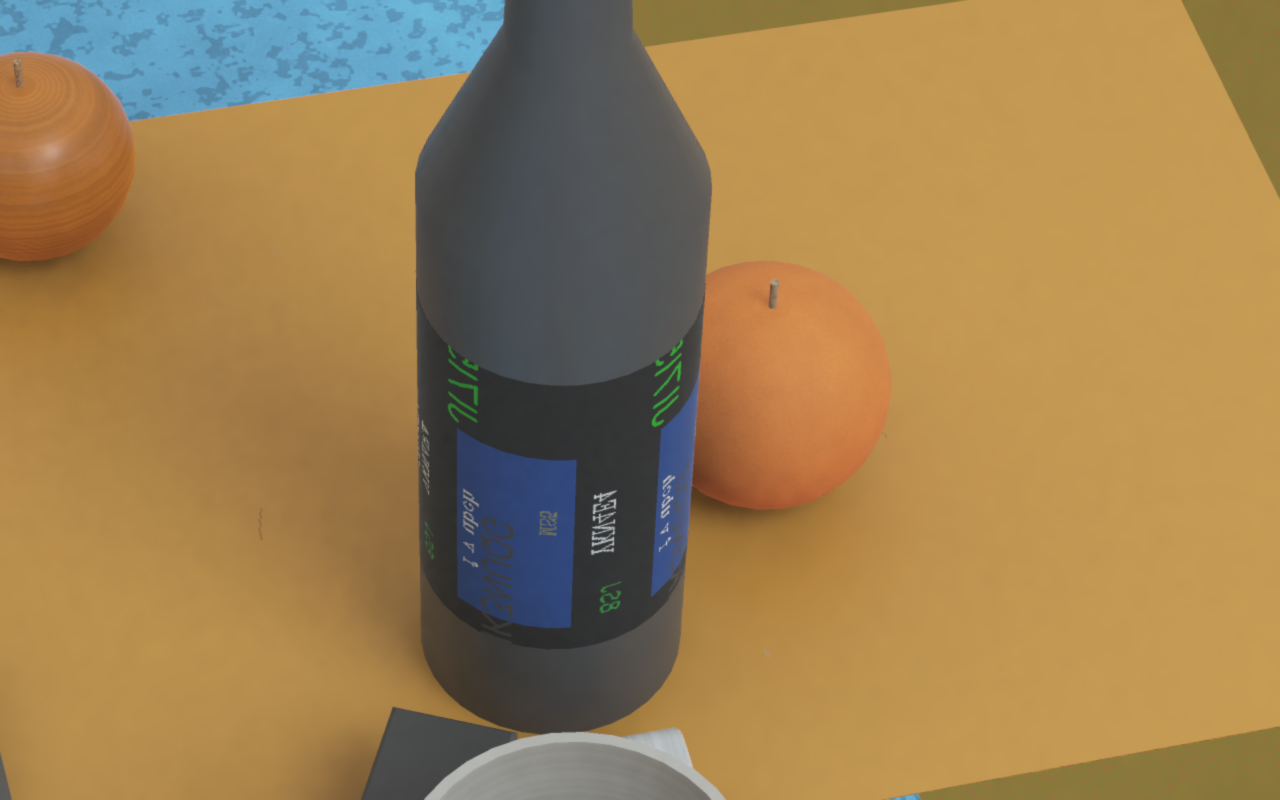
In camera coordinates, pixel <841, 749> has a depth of 1085 mm.
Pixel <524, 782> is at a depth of 953 mm.
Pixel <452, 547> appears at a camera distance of 1040 mm.
